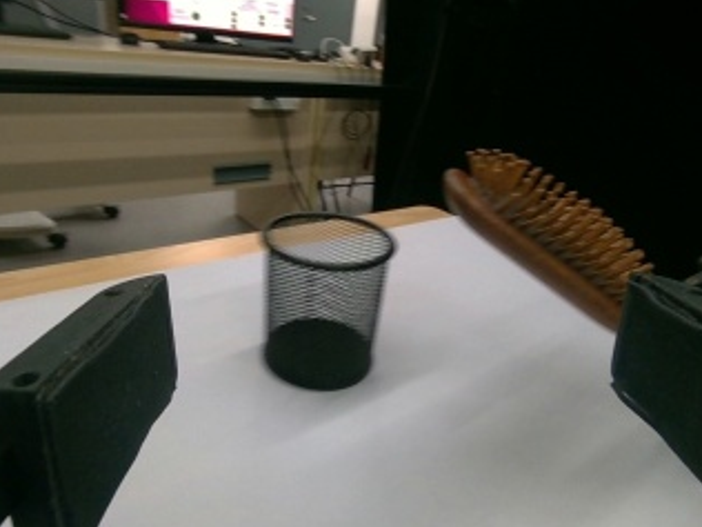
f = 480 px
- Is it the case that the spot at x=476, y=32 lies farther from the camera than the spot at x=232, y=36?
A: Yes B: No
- B
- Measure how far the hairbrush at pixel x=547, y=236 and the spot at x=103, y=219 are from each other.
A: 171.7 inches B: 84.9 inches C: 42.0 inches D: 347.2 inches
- B
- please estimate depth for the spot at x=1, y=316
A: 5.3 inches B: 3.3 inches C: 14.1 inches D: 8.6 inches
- C
